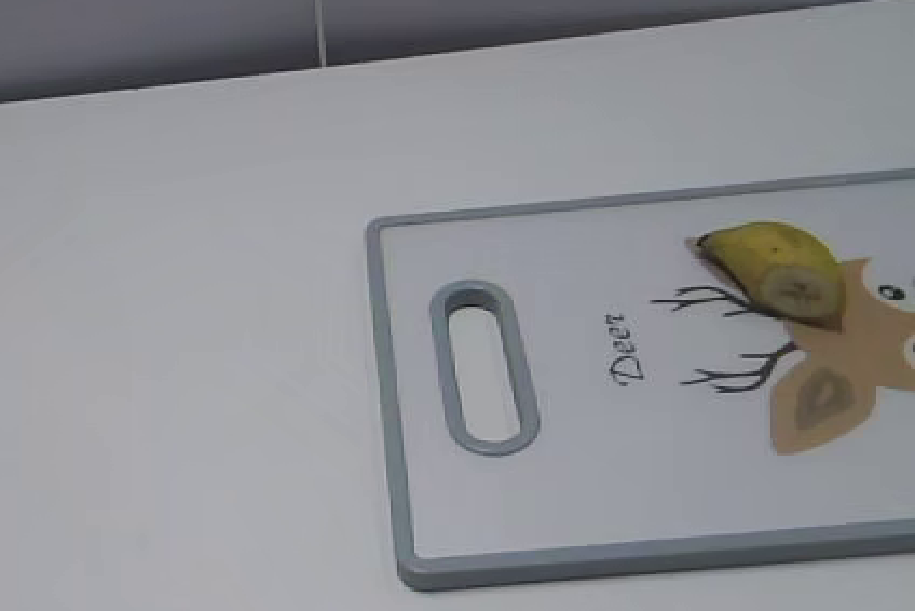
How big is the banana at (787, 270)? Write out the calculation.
Actual size ≈ 7.1 cm
Edge pixels: (712, 233), (845, 300)
Apparent size = √((845 − 712)² + (300 − 233)²) = 149 px
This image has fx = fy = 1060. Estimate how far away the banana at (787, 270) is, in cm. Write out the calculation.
Depth = focal length × actual size / apparent size = 1060 × 7.1 / 149 = 50.5 cm
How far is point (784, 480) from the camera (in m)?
0.43
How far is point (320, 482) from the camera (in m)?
0.45
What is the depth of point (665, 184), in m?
0.57
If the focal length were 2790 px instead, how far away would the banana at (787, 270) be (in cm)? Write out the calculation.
Depth = focal length × actual size / apparent size = 2790 × 7.1 / 149 = 132.9 cm
